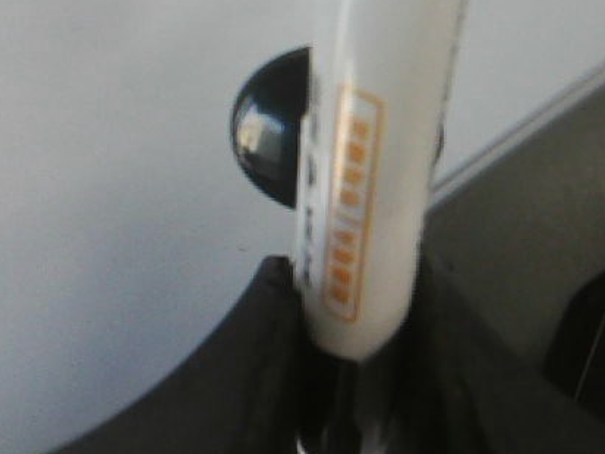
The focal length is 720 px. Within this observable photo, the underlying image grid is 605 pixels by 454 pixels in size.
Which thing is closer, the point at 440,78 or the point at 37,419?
the point at 440,78

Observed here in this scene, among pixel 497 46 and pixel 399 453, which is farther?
pixel 497 46

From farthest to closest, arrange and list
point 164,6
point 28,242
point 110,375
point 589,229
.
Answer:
point 589,229
point 110,375
point 28,242
point 164,6

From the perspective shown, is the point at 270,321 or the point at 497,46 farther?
the point at 497,46

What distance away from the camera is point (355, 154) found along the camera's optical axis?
3.14 inches

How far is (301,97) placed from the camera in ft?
0.428

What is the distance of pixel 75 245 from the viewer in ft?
0.959

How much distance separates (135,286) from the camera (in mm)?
329

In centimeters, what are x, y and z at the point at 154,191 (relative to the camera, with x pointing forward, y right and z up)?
(28.7, -5.8, 1.4)

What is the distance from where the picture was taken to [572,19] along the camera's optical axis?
30.9 centimetres

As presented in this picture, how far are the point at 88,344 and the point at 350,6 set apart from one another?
306 millimetres

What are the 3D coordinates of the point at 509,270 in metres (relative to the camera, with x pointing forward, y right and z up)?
(1.027, 0.296, -0.062)

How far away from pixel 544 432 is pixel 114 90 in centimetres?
20.1

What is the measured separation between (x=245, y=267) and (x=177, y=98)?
0.392 feet

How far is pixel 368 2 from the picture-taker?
68mm

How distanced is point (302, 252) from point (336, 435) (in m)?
0.032

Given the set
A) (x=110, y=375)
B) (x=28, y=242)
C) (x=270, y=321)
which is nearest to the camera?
(x=270, y=321)

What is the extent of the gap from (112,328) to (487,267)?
77.4 cm

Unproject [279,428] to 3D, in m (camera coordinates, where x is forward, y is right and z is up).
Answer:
(0.088, -0.003, -0.023)

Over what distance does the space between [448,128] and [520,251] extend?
729 mm

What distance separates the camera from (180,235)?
0.314 metres

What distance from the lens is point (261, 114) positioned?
0.133 meters

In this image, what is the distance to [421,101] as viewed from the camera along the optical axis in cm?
7.5
